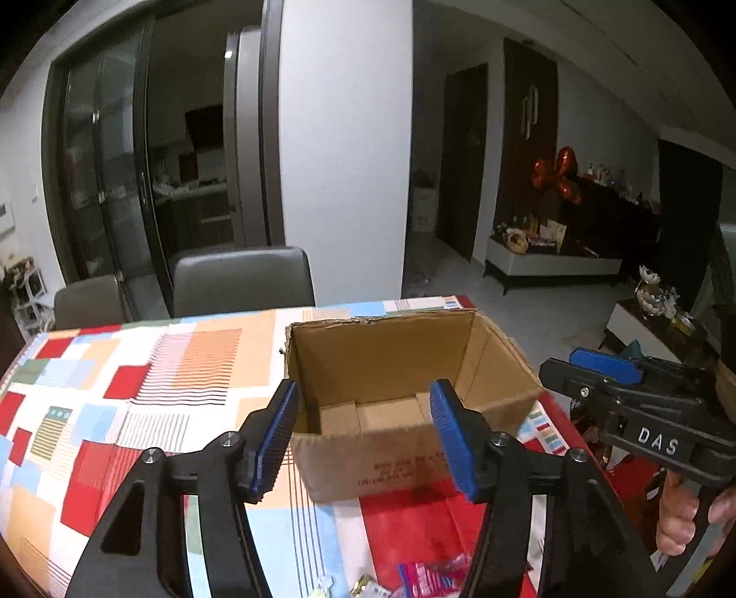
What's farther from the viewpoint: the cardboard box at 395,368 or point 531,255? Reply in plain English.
Point 531,255 lies farther out.
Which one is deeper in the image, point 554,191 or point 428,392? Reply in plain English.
The more distant is point 554,191.
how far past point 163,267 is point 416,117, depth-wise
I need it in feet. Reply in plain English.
5.5 feet behind.
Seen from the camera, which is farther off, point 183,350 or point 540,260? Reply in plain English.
I'd go with point 540,260.
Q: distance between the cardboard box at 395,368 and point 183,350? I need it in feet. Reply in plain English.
approx 1.4 feet
